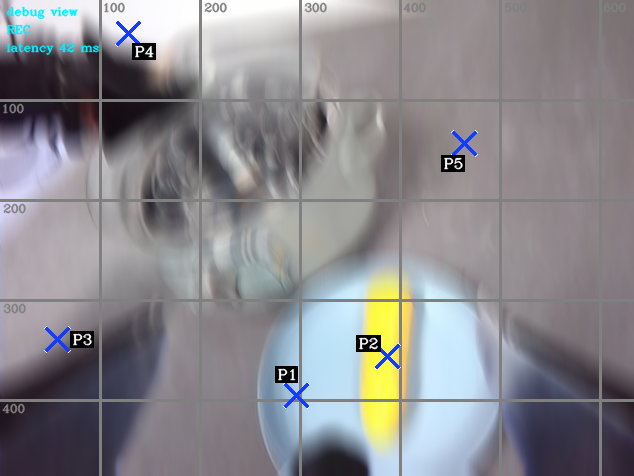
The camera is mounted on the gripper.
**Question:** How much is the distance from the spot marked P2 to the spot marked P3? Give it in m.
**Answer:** Roughly 0.424 meters.

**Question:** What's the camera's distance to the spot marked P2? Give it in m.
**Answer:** Roughly 0.345 meters.

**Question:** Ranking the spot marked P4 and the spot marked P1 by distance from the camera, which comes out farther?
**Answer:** The spot marked P4.

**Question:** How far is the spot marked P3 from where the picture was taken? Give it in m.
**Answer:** Roughly 0.545 meters.

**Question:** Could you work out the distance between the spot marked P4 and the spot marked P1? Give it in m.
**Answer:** Roughly 0.999 meters.

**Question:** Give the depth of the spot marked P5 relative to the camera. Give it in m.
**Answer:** Roughly 0.514 meters.

